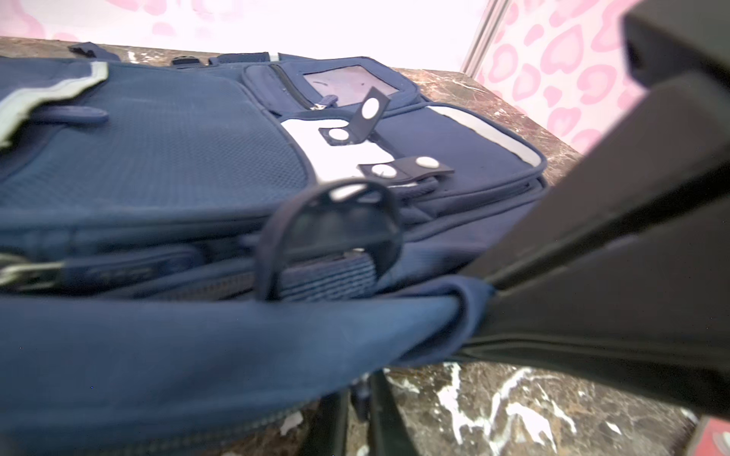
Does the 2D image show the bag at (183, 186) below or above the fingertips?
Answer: above
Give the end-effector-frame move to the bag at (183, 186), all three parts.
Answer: 6.2 centimeters to the left, 5.9 centimeters up, 2.9 centimeters forward
